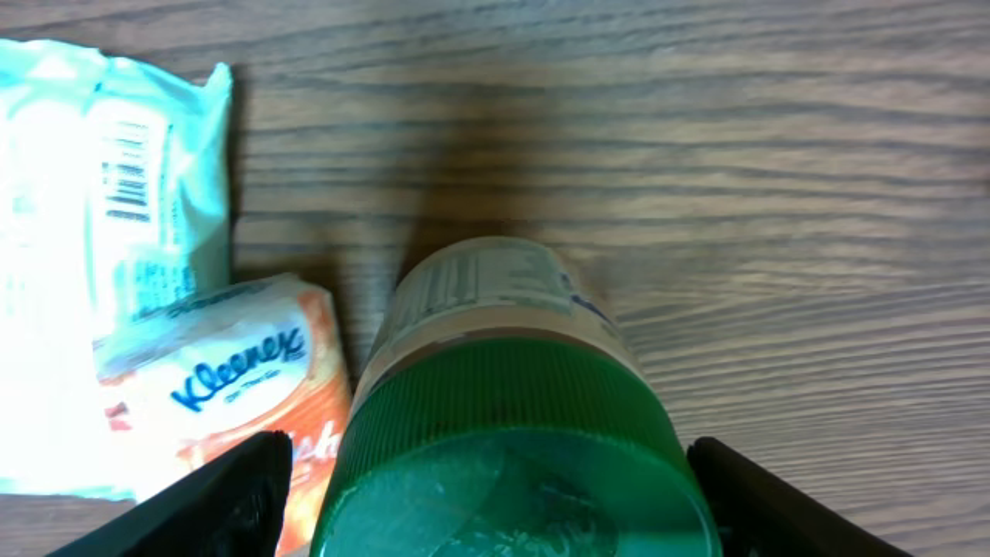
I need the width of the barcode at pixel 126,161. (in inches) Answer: About 0.4in, judging by the image.
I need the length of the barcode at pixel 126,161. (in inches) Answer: Somewhere around 0.9in.
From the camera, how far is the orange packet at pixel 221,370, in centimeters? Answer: 11.2cm from the camera.
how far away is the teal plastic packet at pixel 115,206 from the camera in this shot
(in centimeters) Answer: Looks like 11.8cm.
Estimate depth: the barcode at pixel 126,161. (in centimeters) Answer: The camera is 11.5cm from the barcode at pixel 126,161.
